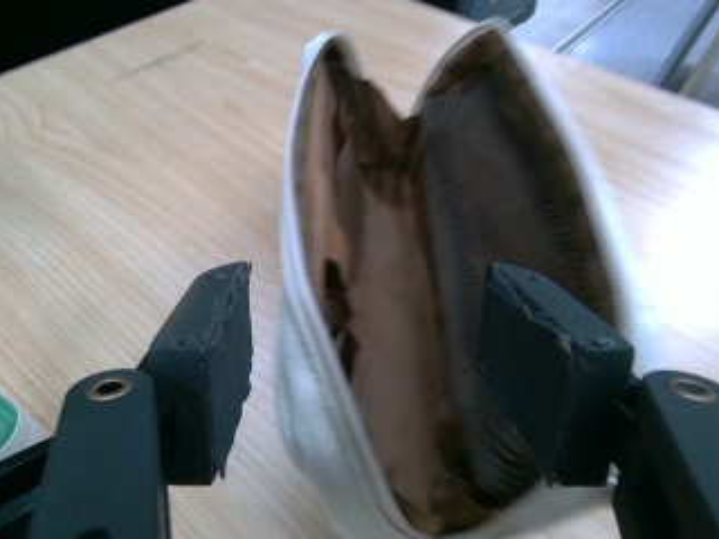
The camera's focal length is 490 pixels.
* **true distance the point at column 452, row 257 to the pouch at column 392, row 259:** 2 inches
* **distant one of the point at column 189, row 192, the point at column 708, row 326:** the point at column 189, row 192
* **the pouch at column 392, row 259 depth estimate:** 10 inches
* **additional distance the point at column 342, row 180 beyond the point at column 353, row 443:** 4 inches
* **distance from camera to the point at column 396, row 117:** 10 inches
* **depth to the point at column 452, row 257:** 8 inches
